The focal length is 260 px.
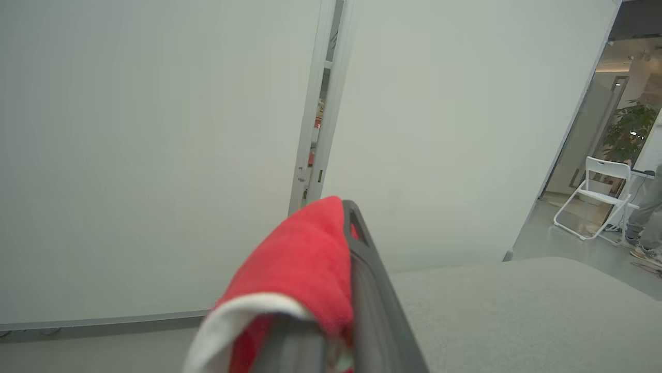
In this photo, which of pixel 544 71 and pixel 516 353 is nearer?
pixel 516 353

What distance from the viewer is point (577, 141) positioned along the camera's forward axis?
319.2cm

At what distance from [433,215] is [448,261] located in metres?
0.252

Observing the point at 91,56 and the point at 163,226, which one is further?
the point at 163,226

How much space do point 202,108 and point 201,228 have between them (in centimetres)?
28.0

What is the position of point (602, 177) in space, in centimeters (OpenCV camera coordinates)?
(274.0, -9.0, 241.9)

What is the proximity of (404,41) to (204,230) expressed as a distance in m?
0.670

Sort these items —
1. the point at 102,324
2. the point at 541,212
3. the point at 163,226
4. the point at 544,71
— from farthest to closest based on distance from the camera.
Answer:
1. the point at 541,212
2. the point at 544,71
3. the point at 102,324
4. the point at 163,226

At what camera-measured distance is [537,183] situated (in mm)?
999

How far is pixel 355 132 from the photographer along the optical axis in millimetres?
657

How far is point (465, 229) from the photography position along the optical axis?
946 mm

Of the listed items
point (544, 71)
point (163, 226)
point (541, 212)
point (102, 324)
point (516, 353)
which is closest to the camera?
point (516, 353)

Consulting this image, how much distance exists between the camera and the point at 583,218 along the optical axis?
8.985 feet

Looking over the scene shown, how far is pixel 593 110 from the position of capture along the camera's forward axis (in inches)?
122.57

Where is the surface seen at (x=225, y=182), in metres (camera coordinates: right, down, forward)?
(-0.244, -0.009, 0.586)

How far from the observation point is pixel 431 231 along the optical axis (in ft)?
2.902

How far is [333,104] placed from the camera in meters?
0.611

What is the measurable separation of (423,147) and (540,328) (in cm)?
49.2

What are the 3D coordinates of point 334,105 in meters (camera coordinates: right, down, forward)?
(0.011, -0.194, 0.614)

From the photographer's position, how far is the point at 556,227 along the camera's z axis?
7.979 feet

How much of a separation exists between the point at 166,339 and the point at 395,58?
0.934 metres

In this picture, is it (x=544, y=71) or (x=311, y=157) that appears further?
(x=544, y=71)

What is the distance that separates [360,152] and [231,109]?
335 mm
